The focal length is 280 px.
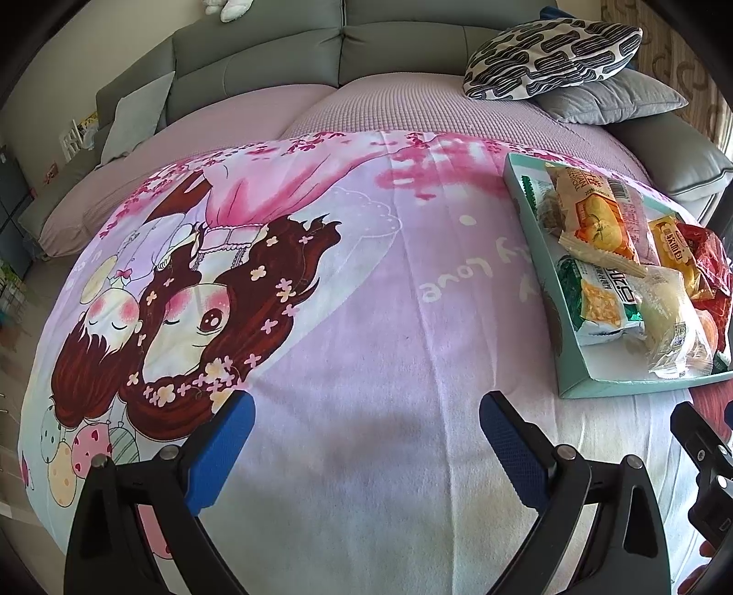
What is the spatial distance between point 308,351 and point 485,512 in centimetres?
12.9

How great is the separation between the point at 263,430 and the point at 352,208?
0.592ft

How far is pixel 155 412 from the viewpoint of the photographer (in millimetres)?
142

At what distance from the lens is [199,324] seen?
0.177 metres

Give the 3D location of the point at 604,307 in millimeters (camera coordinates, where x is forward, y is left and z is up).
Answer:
(122, -141, 5)

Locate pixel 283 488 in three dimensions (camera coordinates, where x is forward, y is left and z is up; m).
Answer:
(0.117, 0.041, -0.086)

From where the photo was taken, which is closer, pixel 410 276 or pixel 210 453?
pixel 210 453

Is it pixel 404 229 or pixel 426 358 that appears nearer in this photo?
pixel 426 358

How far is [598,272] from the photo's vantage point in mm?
136

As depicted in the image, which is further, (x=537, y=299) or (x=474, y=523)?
(x=537, y=299)

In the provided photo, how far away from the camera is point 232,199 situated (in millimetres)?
248

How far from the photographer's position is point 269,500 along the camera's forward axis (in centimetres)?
11.3

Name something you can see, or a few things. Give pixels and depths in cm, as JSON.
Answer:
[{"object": "blanket", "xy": [458, 278], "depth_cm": 17.4}]

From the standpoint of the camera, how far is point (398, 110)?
0.365 metres

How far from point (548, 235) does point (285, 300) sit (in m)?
0.206

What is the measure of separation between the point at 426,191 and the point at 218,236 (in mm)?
191

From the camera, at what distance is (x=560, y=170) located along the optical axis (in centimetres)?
15.3

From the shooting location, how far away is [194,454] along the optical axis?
0.066 m
